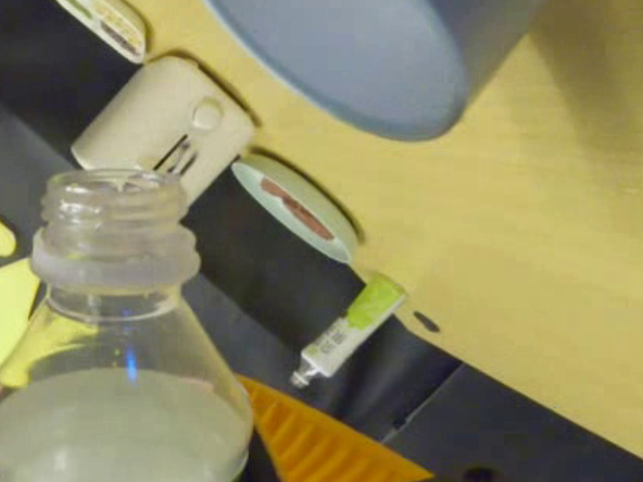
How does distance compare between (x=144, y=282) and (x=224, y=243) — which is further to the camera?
(x=224, y=243)

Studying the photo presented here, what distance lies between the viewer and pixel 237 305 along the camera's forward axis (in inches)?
34.44

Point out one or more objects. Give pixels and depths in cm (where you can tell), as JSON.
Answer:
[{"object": "bench", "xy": [557, 265]}, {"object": "bottle", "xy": [116, 421], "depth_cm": 9.1}]

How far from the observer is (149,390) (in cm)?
9.6

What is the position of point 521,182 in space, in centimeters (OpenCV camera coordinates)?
(13.5, -3.7, 30.9)

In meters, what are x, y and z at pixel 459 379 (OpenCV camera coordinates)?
(0.350, 0.364, 1.109)

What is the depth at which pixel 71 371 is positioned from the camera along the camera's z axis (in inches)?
3.60

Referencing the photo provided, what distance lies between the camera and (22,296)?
73.8 centimetres

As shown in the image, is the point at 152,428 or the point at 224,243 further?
the point at 224,243

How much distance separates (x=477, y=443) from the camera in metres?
0.990

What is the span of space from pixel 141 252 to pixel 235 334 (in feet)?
2.729

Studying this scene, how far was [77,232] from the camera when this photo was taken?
9.0 centimetres

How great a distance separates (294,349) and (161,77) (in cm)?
68.6

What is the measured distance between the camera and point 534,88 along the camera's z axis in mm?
224

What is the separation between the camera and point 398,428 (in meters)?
1.103

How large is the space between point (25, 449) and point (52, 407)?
14 millimetres

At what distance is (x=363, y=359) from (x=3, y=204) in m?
0.781

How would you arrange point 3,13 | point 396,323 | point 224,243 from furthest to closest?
point 396,323 > point 224,243 > point 3,13
